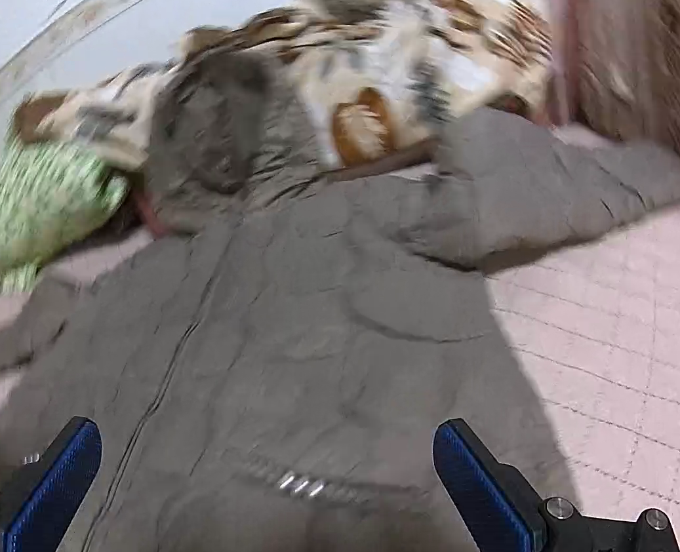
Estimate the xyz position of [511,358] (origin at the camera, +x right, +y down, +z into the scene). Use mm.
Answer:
(108, 49, 231)

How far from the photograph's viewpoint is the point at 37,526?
52 mm

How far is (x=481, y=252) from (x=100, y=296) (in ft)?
1.579

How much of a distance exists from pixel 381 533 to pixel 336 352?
136 mm

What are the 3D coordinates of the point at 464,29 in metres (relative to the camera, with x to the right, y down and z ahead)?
(0.244, -0.442, 0.610)

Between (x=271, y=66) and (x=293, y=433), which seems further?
(x=271, y=66)

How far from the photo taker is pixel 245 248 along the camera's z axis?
0.480m

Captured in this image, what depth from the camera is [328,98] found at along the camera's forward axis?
0.601m

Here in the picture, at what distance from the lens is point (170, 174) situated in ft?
1.826

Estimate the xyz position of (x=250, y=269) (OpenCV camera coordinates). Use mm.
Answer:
(-97, -7, 435)

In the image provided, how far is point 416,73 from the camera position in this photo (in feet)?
1.830

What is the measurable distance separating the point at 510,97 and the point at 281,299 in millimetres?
471

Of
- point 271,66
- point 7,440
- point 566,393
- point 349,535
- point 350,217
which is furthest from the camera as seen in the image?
point 271,66

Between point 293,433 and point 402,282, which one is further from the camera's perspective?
point 402,282

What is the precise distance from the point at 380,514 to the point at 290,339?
0.160 m

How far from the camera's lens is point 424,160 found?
0.621 metres

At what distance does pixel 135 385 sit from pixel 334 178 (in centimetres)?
44.6

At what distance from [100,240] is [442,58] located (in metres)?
0.757

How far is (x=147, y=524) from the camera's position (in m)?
0.188

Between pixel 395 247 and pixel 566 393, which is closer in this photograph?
pixel 566 393

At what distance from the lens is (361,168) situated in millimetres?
623

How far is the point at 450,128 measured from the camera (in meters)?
0.398

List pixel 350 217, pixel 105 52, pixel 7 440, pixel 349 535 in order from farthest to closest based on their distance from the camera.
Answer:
pixel 105 52
pixel 350 217
pixel 7 440
pixel 349 535
